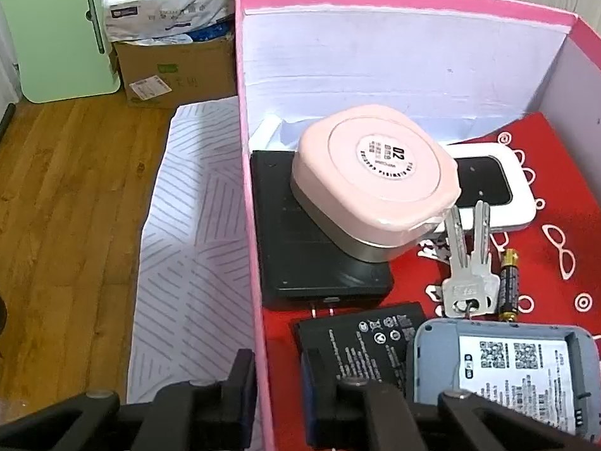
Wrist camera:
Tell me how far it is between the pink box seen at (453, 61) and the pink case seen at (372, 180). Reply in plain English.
Close to 11.0 centimetres.
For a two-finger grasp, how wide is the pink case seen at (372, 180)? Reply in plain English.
Maybe 7.3 centimetres.
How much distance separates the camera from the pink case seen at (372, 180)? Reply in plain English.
Roughly 20.9 centimetres from the viewpoint.
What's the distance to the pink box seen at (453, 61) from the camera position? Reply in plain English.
Around 25.2 centimetres.
